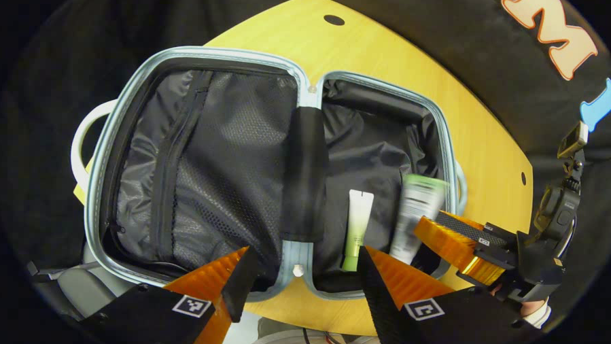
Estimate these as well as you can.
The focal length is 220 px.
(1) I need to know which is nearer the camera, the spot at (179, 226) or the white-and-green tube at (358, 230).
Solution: the spot at (179, 226)
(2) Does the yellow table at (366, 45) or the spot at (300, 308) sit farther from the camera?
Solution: the yellow table at (366, 45)
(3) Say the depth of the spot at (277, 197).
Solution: 22.9 cm
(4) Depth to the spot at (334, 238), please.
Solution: 27.5 cm
